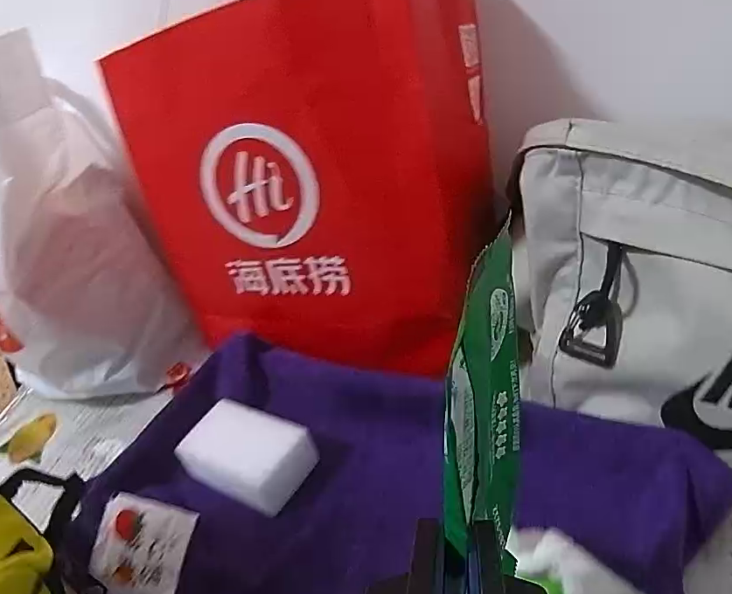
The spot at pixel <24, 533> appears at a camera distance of 18.7 cm.
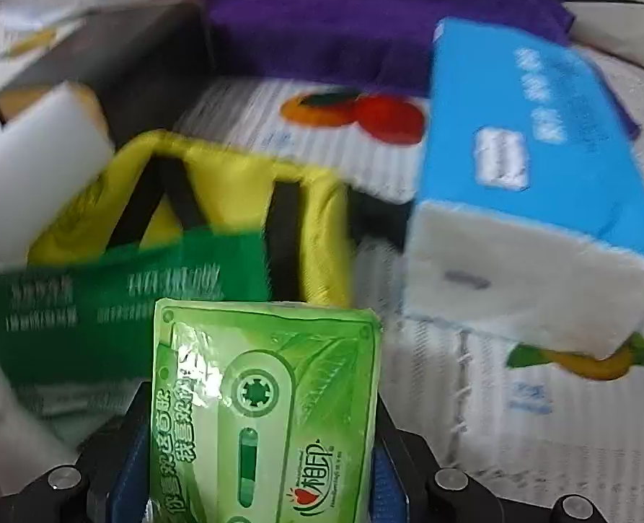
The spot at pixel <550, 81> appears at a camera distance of 15.8 cm.
